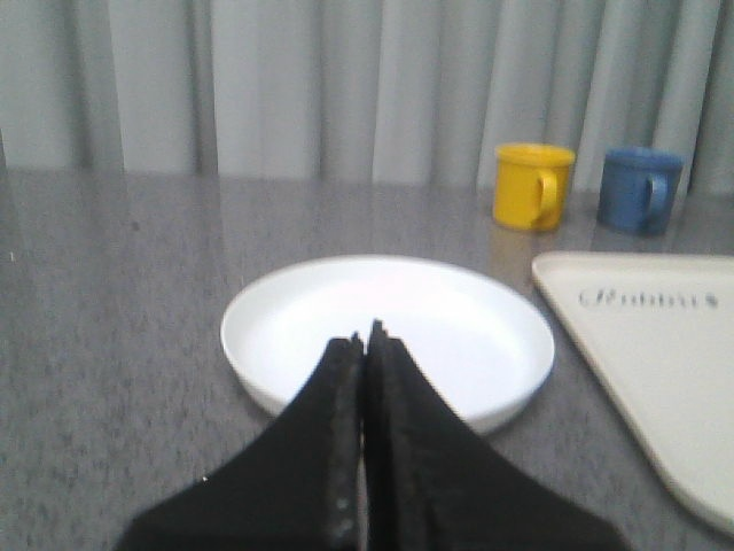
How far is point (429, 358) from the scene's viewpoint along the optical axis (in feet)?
1.064

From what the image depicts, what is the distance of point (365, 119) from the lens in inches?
27.80

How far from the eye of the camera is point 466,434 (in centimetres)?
7.8

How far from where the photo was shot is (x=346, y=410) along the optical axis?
0.278ft

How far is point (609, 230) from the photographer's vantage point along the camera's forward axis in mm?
577

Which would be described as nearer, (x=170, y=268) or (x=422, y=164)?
(x=170, y=268)

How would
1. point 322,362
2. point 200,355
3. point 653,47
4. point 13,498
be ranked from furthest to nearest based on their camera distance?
point 653,47
point 200,355
point 13,498
point 322,362

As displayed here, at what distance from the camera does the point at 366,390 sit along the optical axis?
109 millimetres

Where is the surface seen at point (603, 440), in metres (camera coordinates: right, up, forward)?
(0.109, -0.088, 0.262)

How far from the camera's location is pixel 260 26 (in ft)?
2.157

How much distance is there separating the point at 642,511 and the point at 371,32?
0.581 metres

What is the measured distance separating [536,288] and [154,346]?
0.890 ft

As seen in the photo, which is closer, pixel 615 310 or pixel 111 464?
pixel 111 464

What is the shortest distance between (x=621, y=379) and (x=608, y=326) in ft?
0.210

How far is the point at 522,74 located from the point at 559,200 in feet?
0.689

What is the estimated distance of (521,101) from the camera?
2.283 feet

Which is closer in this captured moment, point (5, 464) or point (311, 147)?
point (5, 464)

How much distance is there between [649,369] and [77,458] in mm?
290

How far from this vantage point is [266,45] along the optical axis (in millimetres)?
665

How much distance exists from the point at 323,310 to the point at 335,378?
0.282 metres

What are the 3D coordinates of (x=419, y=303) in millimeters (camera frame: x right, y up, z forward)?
(36, -37, 391)

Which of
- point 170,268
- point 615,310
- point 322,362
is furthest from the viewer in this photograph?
point 170,268

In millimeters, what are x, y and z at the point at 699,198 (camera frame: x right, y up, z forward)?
(420, 66, 719)
